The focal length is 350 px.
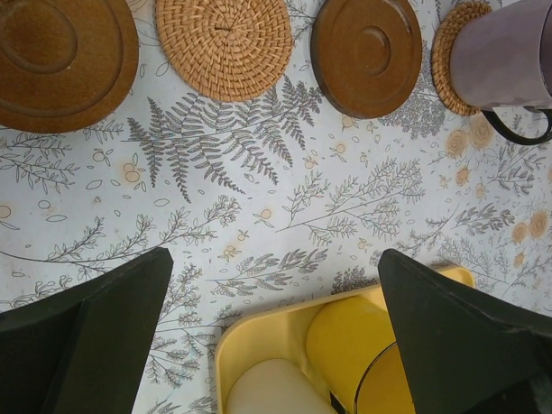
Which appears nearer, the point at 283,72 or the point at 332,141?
the point at 283,72

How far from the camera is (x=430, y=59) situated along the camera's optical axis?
13.01 inches

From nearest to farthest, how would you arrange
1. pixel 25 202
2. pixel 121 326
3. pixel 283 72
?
1. pixel 121 326
2. pixel 25 202
3. pixel 283 72

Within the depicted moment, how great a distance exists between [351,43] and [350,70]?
2.1cm

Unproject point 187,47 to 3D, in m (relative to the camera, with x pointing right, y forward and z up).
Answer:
(-0.059, 0.236, 0.107)

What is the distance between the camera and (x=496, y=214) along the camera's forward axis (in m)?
0.415

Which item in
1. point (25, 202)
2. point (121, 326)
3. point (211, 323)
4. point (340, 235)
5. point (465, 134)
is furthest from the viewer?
point (465, 134)

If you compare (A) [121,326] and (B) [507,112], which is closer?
(A) [121,326]

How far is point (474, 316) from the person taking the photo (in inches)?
3.04

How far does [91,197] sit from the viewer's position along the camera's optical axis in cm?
23.6

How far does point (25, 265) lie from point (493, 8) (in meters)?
0.469

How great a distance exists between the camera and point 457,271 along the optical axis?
39.2 cm

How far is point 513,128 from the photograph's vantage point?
39.9 centimetres

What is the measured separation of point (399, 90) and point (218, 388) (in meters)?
0.298

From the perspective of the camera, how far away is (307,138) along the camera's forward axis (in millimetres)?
293

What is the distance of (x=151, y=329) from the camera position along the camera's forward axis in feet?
0.418

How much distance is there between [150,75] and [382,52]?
0.633ft

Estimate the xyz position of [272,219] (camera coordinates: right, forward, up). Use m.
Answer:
(-0.003, 0.294, -0.011)

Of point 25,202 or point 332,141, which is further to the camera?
point 332,141

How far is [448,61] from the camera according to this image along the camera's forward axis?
33.3 cm

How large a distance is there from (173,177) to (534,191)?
0.445 m

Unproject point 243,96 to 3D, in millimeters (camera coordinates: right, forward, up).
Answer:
(-24, 259, 81)

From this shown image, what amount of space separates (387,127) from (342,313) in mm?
174
